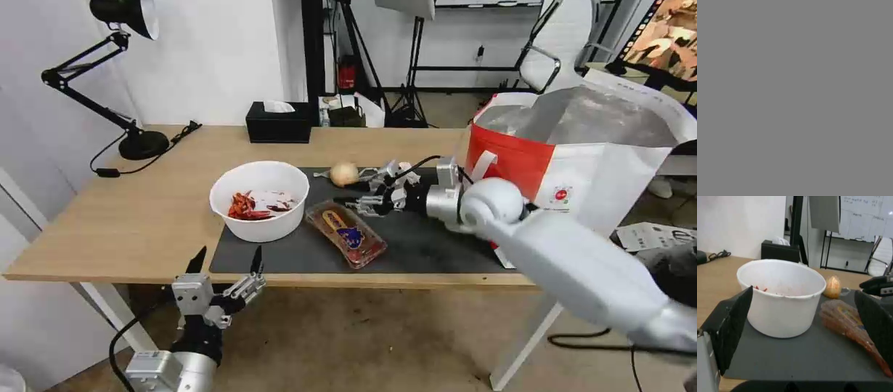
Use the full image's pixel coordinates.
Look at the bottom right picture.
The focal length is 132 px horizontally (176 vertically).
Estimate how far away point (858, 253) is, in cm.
312.9
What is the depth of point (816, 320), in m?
0.385
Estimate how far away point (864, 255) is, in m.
3.150
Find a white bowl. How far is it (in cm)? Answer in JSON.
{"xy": [782, 304], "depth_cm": 26.4}
